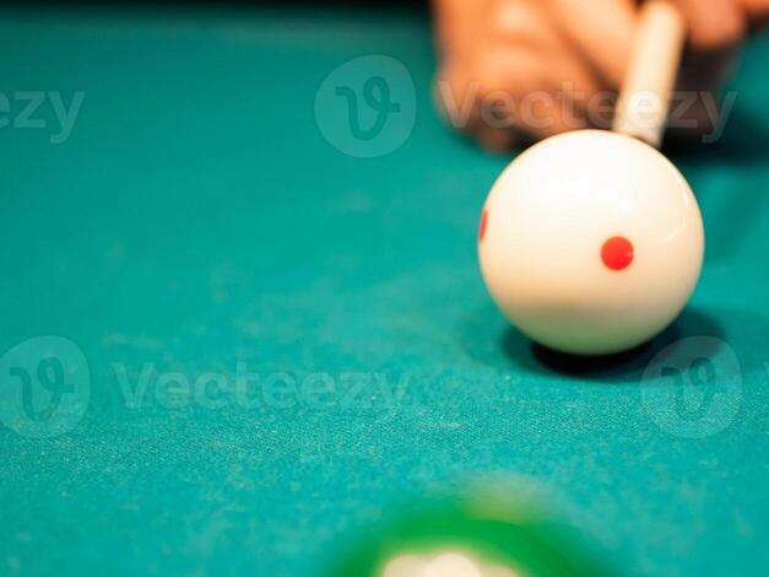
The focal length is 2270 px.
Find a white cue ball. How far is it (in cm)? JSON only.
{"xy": [591, 243], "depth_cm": 53.5}
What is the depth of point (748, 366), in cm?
56.4
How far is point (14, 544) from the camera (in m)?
0.48
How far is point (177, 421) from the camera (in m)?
0.54
